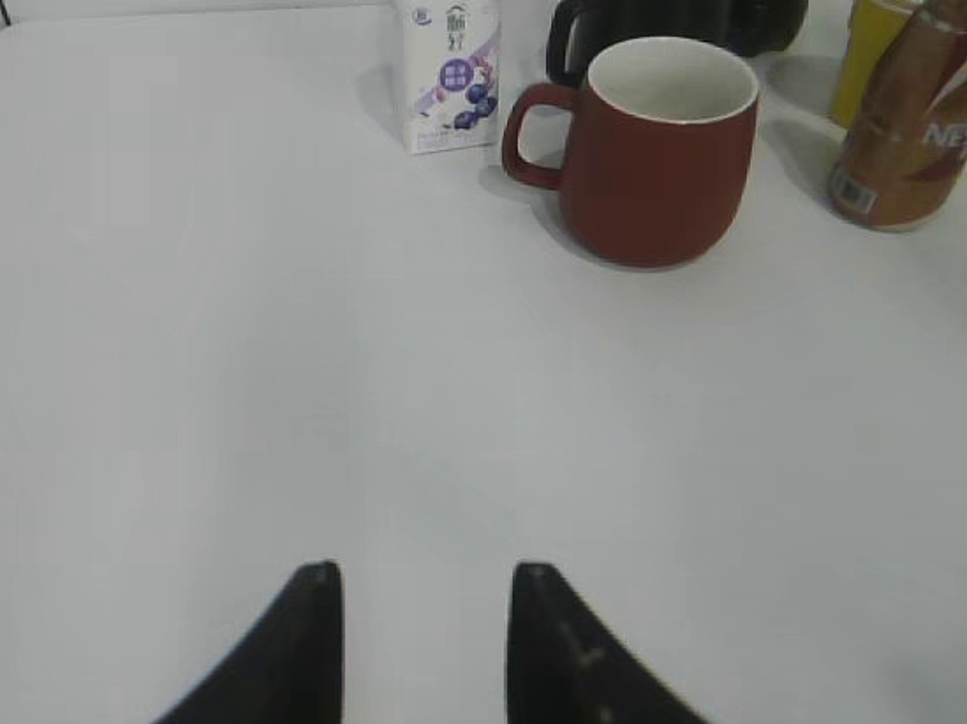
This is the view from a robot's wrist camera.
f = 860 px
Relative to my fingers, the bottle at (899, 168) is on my right.
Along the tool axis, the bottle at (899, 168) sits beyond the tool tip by 33.8 cm.
